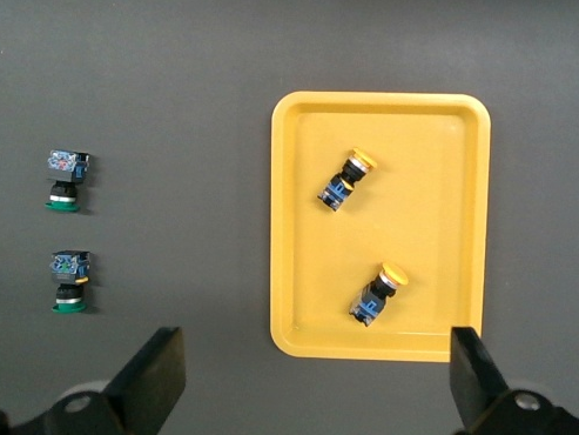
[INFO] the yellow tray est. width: 10.6 inches
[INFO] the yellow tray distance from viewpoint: 23.2 inches
